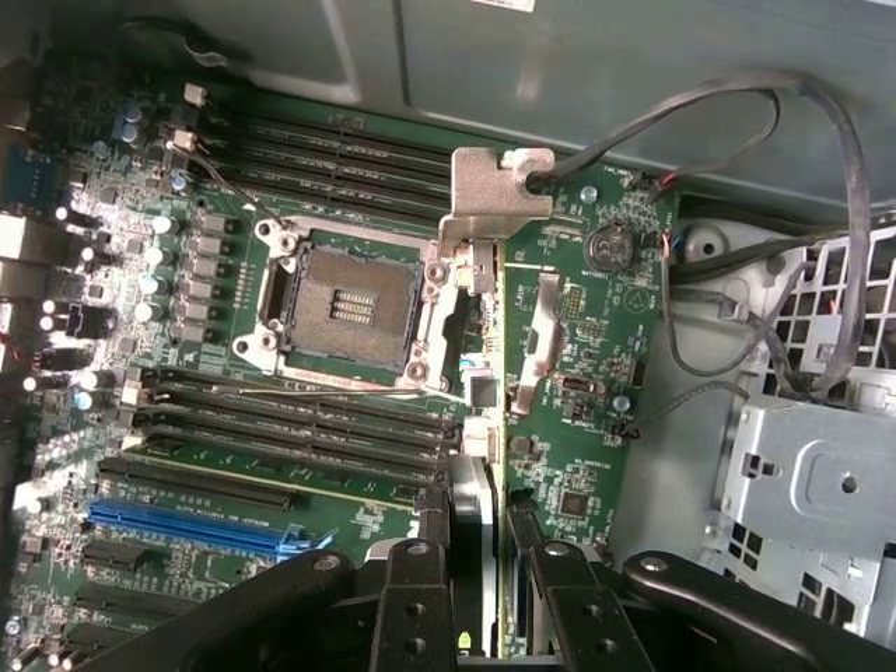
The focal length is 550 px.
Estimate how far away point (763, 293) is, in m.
0.284
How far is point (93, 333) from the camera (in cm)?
25.4
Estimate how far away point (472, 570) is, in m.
0.132
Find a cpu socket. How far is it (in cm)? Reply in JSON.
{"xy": [336, 301], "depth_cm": 25.7}
